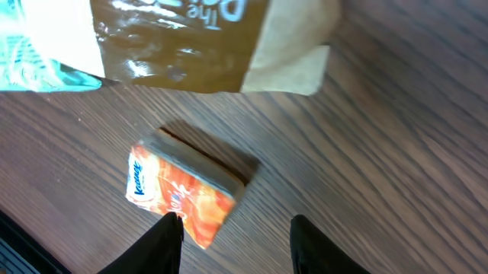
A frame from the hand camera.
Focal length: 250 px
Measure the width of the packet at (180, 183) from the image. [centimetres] 5.1 centimetres
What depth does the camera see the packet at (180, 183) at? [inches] 5.8 inches
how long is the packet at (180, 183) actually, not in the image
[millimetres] 73 millimetres
